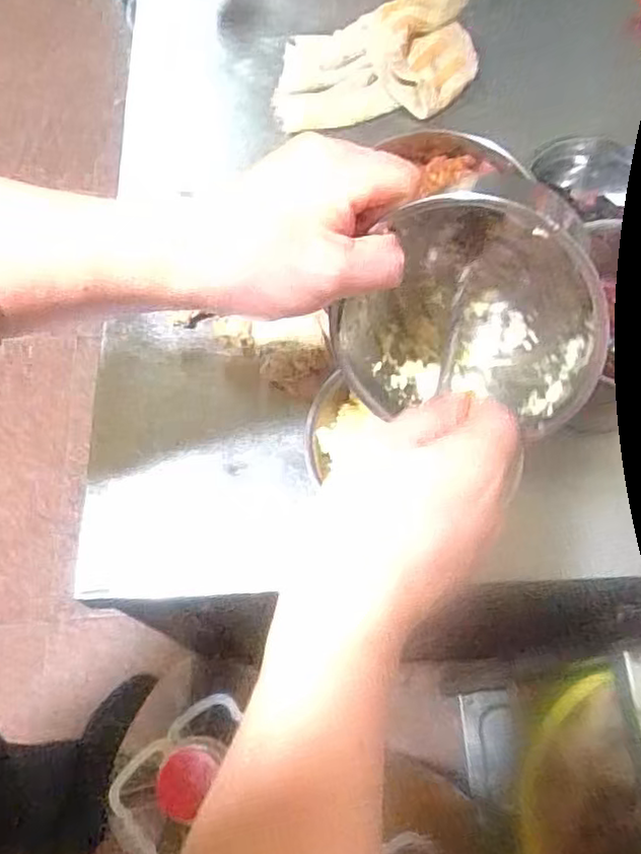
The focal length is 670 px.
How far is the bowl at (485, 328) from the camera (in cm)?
39.8
